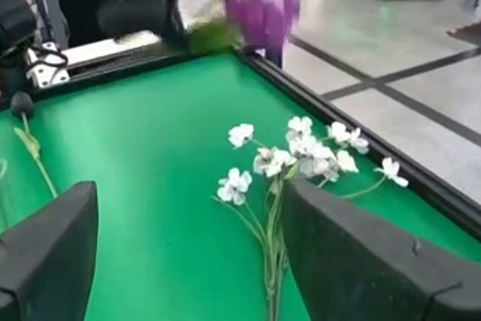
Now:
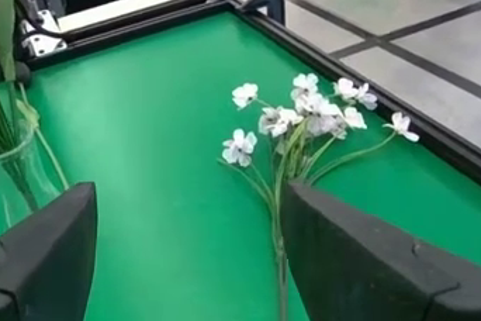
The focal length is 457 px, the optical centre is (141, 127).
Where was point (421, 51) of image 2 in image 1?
[415, 94]
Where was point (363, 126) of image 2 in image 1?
[355, 169]
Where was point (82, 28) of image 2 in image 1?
[85, 62]
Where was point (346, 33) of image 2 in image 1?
[343, 74]
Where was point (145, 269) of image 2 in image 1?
[138, 303]
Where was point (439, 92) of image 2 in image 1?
[433, 135]
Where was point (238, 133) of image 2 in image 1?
[233, 171]
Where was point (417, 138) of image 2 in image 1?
[406, 183]
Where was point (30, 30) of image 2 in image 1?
[34, 60]
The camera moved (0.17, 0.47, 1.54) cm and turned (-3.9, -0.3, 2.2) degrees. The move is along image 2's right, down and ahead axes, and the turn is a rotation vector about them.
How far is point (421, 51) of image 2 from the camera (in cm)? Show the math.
In image 1: (415, 94)
Lens distortion: small
Without the rotation = (415, 94) rotated by (3.9, 0.3, -2.2) degrees = (418, 52)
Parallax in x = 418 − 421 = -3 px, too small to triangulate
Depth ≈ 209.0 cm
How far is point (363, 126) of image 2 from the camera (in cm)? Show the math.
In image 1: (355, 169)
Lens distortion: small
Without the rotation = (355, 169) rotated by (3.9, 0.3, -2.2) degrees = (358, 130)
Parallax in x = 358 − 363 = -5 px, too small to triangulate
Depth ≈ 46.8 cm
